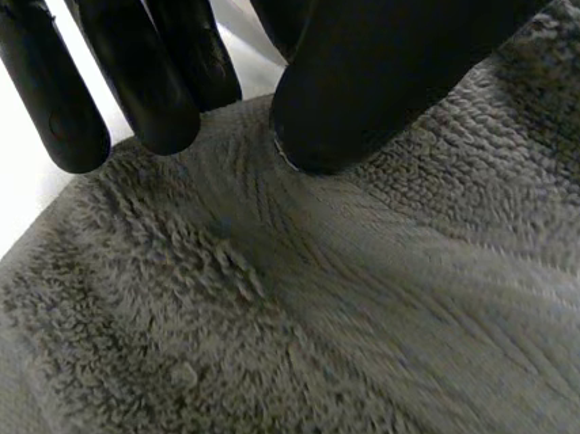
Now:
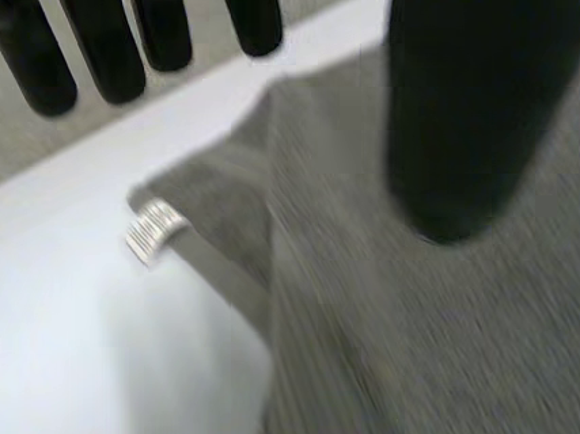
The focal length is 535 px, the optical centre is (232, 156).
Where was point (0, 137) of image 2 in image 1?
out of view
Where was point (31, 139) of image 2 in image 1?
out of view
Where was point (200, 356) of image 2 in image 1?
out of view
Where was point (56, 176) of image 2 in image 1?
out of view
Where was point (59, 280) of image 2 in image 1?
out of view
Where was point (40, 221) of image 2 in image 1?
out of view
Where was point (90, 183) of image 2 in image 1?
out of view
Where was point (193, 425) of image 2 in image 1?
out of view
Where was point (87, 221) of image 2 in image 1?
out of view
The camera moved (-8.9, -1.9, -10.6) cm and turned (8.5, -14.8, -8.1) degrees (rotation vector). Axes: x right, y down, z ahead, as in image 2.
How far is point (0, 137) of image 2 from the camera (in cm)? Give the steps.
Same point in image 1: out of view, so can't triangulate
Depth by eye ≈ 61.9 cm
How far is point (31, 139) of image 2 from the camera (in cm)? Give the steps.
Same point in image 1: out of view, so can't triangulate
Depth by eye ≈ 63.1 cm
